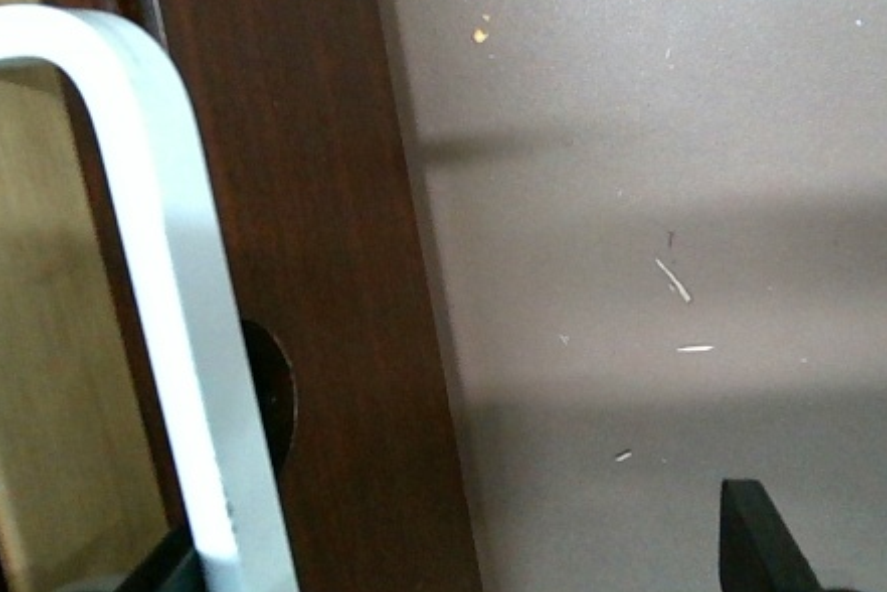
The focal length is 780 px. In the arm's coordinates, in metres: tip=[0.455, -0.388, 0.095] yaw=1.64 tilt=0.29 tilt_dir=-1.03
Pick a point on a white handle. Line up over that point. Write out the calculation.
White handle: at (173, 339)
Going straight down, the gripper lands at: (591, 322)
Offset right in the image ~ -0.030 m
Offset up in the image ~ 0.053 m, ignoring height (the point only appears below the landing spot because of the viewpoint)
Image right, in the arm's axes = (cos(yaw), sin(yaw)) = (cos(1.64), sin(1.64)) = (-0.069, 0.998)
Image up, in the arm's axes = (-sin(yaw), cos(yaw)) = (-0.998, -0.069)
Move = offset right * image right + offset up * image up = -0.030 * (-0.069, 0.998) + 0.053 * (-0.998, -0.069) = (-0.051, -0.034) m
Target = tip + move = (0.455, -0.388) + (-0.051, -0.034) = (0.404, -0.422) m
Length of the move = sqrt((-0.051)**2 + (-0.034)**2) = 0.061 m
Lined up to begin with (within 0.02 m)? 0.061 >= 0.02, so no
